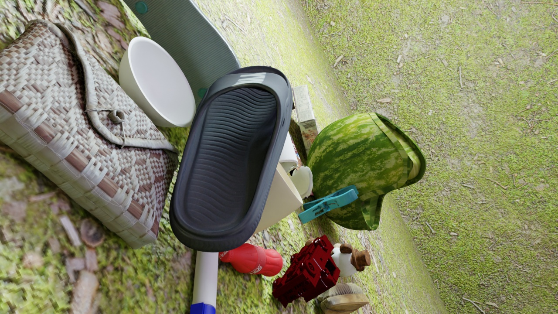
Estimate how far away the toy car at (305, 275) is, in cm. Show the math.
Opposite edges: (272, 287), (333, 248)
Actual size: about 11.1 cm
Size in the image = sqrt((333 - 272)^2 + (287 - 248)^2) = 72 px
Focal length: about 400 px
Distance from the camera = focal length * actual size / size in the image = 400 * 11.1 / 72 = 61.7 cm
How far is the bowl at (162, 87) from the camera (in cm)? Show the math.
Opposite edges: (125, 51), (191, 123)
Actual size: about 11.1 cm
Size in the image = sqrt((191 - 125)^2 + (123 - 51)^2) = 98 px
Distance from the camera = focal length * actual size / size in the image = 400 * 11.1 / 98 = 45.3 cm
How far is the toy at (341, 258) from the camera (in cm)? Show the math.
Opposite edges: (305, 243), (369, 265)
Actual size: about 12.1 cm
Size in the image = sqrt((369 - 305)^2 + (265 - 243)^2) = 68 px
Distance from the camera = focal length * actual size / size in the image = 400 * 12.1 / 68 = 71.2 cm
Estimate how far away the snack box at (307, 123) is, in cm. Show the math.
Opposite edges: (293, 87), (309, 151)
Actual size: about 16.7 cm
Size in the image = sqrt((309 - 293)^2 + (151 - 87)^2) = 66 px
Distance from the camera = focal length * actual size / size in the image = 400 * 16.7 / 66 = 101.2 cm
